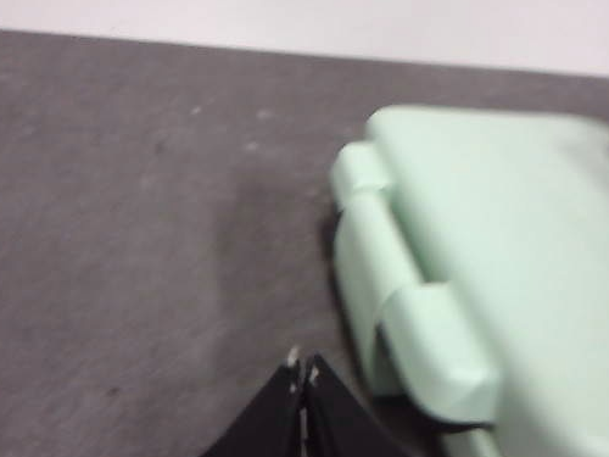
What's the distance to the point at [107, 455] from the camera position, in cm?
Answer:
~22.5cm
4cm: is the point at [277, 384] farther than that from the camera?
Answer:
yes
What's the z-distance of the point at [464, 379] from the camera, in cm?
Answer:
~18.0cm
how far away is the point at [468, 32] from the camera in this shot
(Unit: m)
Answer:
~0.709m
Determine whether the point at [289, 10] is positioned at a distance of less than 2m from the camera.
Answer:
yes
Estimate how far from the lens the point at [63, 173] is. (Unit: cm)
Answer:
~39.6cm
